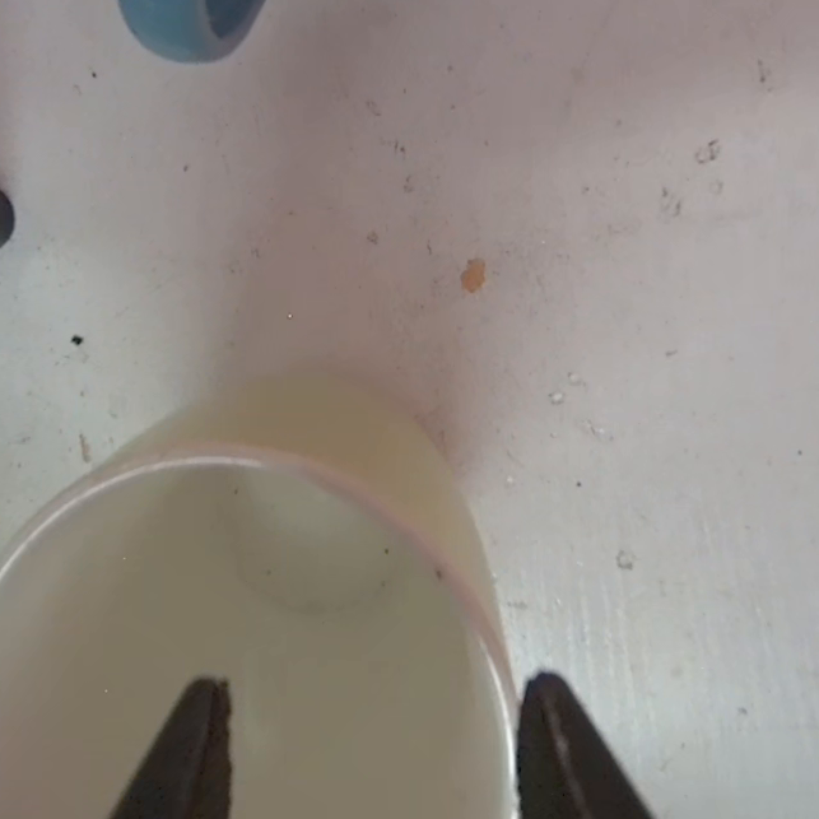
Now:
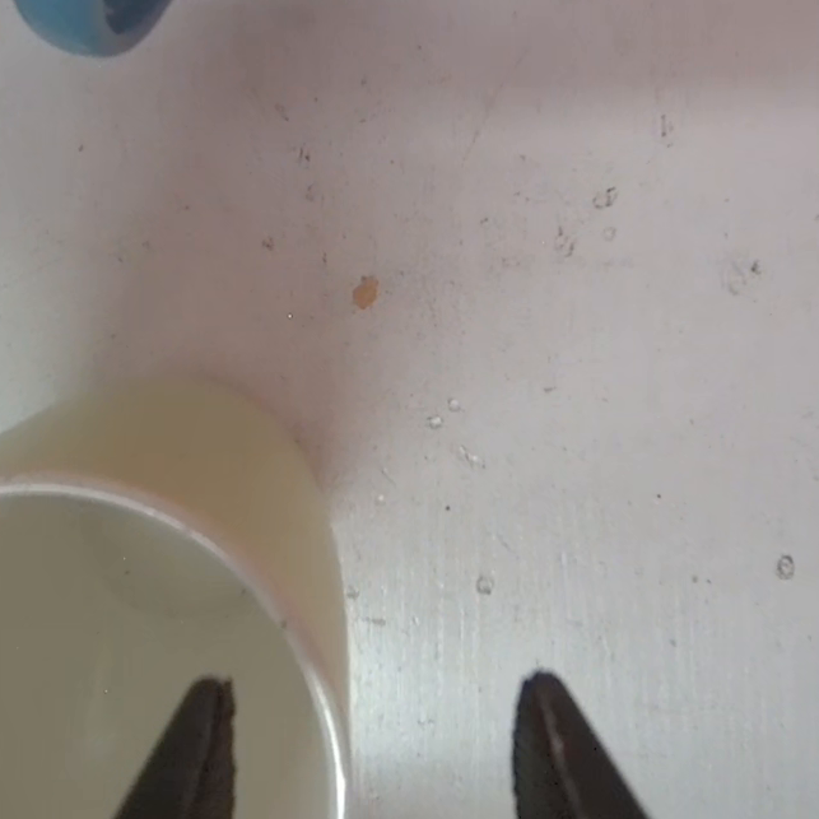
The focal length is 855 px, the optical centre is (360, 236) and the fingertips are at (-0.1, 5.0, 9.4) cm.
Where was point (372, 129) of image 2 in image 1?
[463, 113]
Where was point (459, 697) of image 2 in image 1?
[611, 677]
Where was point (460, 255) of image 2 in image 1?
[565, 227]
